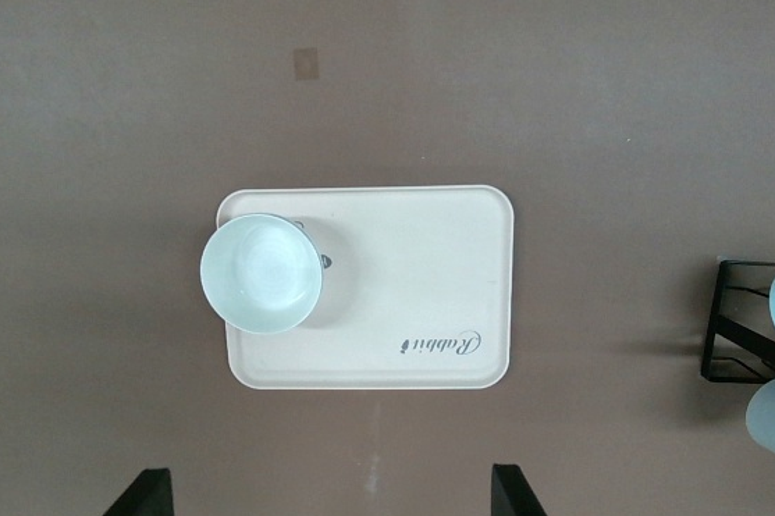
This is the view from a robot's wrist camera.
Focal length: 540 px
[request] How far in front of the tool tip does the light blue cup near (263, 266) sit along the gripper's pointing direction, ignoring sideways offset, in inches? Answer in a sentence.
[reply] Only counting the approach direction, the light blue cup near (263, 266) is forward of the fingertip plane by 15.9 in.
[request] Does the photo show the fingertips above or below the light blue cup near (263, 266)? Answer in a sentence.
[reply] In the photo, the fingertips are below the light blue cup near (263, 266).
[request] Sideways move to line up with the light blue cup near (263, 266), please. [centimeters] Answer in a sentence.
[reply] The lateral offset of the light blue cup near (263, 266) from the gripper fingertips is 10.0 cm to the left.
